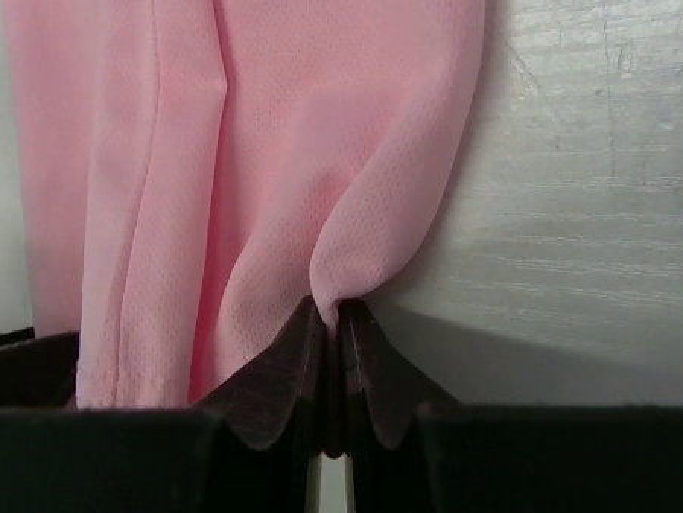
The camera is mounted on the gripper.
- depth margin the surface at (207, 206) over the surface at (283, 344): 59 millimeters
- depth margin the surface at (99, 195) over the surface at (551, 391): 69 millimeters
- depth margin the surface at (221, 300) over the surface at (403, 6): 48 millimeters
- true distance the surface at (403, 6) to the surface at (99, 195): 120 millimeters
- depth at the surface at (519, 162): 119 millimeters
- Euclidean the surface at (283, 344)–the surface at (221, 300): 68 millimeters
